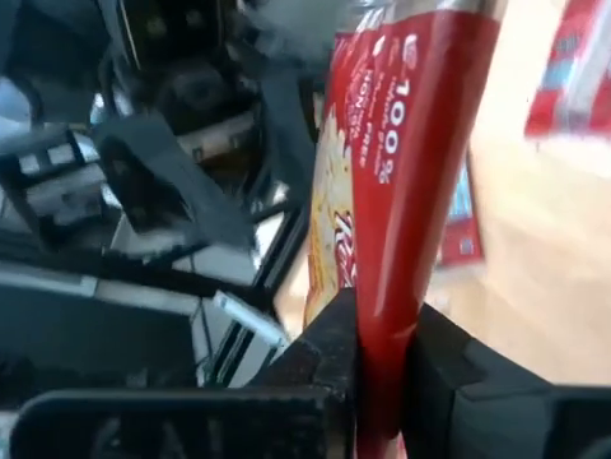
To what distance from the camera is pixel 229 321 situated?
837mm

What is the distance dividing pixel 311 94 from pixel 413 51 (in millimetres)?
144

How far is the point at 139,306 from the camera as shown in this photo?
3431 millimetres

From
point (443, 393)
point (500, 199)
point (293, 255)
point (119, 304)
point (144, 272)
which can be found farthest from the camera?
point (119, 304)

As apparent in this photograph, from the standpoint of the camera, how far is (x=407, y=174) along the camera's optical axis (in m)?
0.07

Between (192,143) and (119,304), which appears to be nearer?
(192,143)

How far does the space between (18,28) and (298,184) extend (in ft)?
0.51

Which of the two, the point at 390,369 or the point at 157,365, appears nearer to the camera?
the point at 390,369

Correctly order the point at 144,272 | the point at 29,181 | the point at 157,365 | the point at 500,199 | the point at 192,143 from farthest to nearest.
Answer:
1. the point at 157,365
2. the point at 144,272
3. the point at 500,199
4. the point at 192,143
5. the point at 29,181

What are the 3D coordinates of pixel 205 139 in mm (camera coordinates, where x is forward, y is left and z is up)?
(206, 49, 44)

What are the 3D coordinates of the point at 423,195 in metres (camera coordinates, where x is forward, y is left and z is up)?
(0.068, -0.020, 0.006)

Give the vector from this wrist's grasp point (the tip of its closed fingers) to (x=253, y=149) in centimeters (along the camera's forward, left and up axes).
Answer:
(10.8, 4.2, 6.1)

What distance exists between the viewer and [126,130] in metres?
0.17

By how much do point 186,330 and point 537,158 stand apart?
3.38 m

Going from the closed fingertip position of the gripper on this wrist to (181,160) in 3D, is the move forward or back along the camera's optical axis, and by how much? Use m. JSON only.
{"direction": "forward", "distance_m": 0.066}

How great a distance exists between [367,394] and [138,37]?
17.7cm

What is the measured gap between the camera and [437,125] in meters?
0.07

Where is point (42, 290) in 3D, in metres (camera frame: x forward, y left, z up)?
(3.169, 1.966, -0.454)

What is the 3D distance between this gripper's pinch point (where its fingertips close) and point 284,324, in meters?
0.61

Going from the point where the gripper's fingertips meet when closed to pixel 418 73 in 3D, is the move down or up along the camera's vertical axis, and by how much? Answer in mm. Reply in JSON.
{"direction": "up", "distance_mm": 45}

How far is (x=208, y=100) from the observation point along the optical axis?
0.672 ft

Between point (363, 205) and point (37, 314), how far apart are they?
341.0 cm

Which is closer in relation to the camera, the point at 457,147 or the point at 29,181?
the point at 457,147

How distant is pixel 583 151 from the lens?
0.35 m

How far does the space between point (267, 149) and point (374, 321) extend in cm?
14.5

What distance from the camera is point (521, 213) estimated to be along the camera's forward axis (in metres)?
0.39

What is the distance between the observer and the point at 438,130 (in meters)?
0.07
